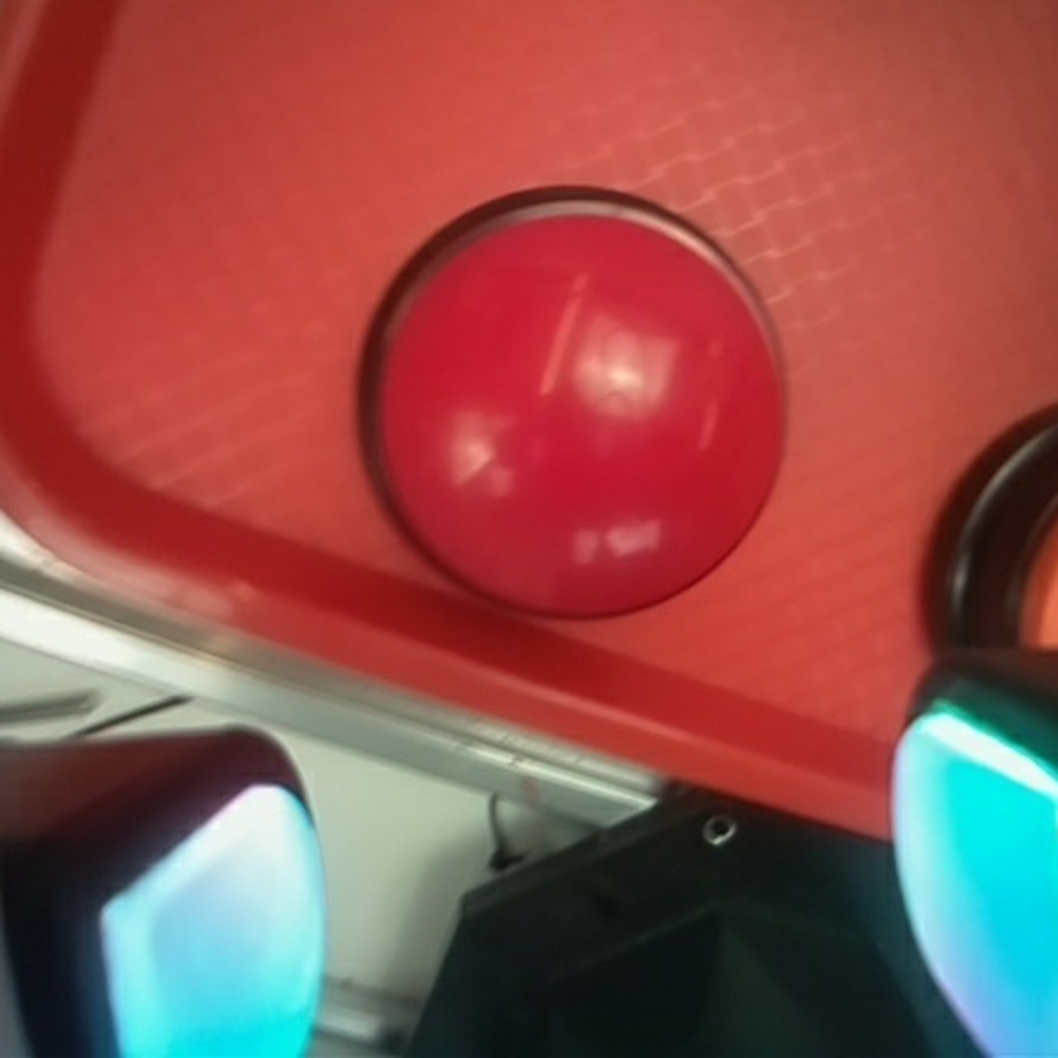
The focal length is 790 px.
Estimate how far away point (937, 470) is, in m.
0.180
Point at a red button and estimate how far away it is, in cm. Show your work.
Location: (575, 401)
Edge pixels: (573, 191), (573, 618)
Apparent size = 618 - 191 = 427 px
True size ≈ 7.5 cm
Depth = focal length * true size / apparent size = 790 * 7.5 / 427 = 13.9 cm
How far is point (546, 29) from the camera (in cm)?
15.2
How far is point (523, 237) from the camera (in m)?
0.128
